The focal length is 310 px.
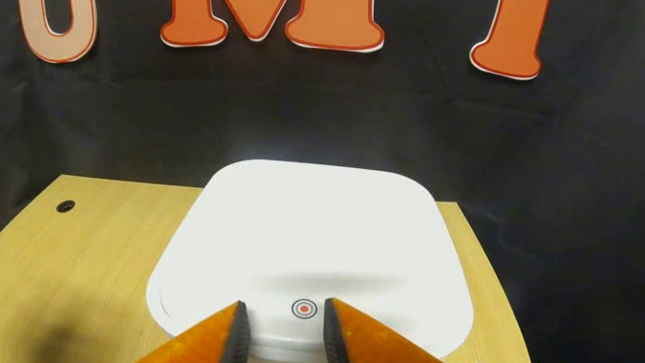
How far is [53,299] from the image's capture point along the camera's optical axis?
14.16 inches

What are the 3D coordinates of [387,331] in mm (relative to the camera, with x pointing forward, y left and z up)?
(113, -30, -72)

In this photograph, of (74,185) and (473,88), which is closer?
(473,88)

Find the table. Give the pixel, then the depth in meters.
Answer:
[69, 285], 0.396 meters

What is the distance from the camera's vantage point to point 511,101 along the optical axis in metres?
0.442

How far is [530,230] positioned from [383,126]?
0.480m

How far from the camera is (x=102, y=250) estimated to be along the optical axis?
474 millimetres

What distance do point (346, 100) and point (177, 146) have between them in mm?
334

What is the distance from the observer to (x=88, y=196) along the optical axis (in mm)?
584

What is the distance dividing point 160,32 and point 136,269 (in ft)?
1.506

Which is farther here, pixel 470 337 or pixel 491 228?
pixel 491 228

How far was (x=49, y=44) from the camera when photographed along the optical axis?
1.142 feet

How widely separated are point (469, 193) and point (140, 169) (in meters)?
0.719

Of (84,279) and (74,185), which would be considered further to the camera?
(74,185)

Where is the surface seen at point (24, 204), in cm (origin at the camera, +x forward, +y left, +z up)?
(52.6, 79.9, -7.9)

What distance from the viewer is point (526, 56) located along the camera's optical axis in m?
0.377

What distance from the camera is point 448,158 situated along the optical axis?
0.540m

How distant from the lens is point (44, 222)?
19.33 inches

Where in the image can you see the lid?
(317, 237)
